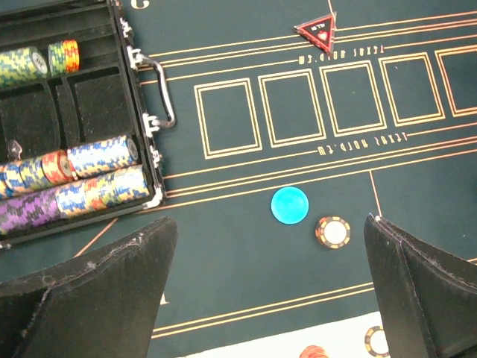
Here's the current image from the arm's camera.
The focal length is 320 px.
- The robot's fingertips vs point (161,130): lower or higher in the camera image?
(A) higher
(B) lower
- B
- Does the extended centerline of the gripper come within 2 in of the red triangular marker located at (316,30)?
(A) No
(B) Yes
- A
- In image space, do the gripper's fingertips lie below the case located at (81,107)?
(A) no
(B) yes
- B
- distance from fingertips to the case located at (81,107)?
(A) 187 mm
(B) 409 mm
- B
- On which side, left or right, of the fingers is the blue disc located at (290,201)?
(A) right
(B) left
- A
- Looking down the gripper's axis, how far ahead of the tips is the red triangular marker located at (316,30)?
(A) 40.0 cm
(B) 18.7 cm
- A
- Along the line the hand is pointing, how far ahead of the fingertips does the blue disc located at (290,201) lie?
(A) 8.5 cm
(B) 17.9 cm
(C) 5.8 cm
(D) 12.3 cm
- B
